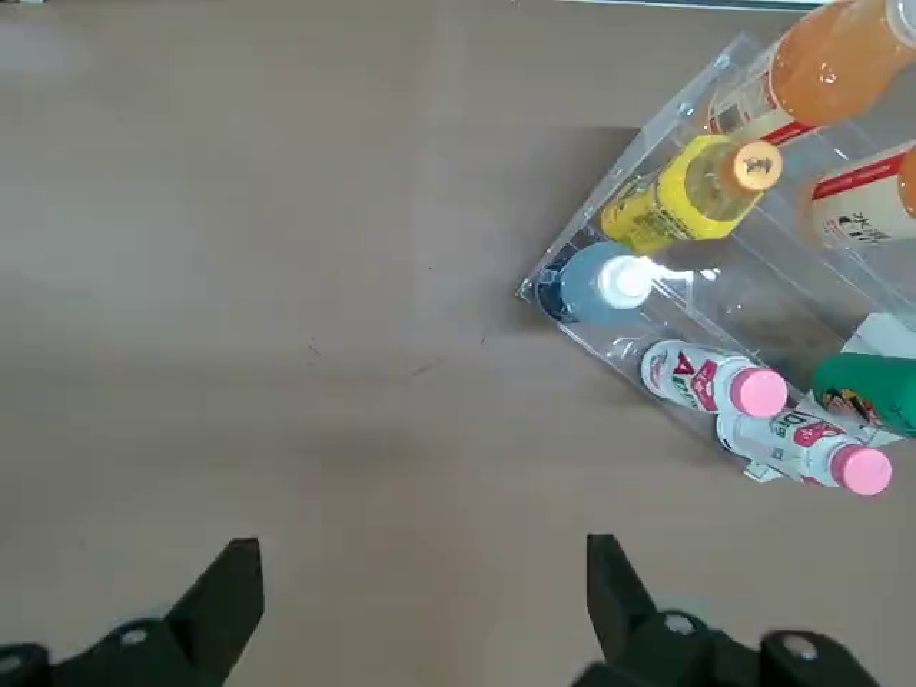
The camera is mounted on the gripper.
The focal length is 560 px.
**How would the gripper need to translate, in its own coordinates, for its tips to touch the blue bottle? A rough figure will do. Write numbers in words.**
Eleven centimetres to the right, seven centimetres up and twenty-six centimetres forward.

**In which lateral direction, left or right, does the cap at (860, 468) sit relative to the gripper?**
Right.

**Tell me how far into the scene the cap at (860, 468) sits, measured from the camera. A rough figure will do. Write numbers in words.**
Forty-four centimetres.

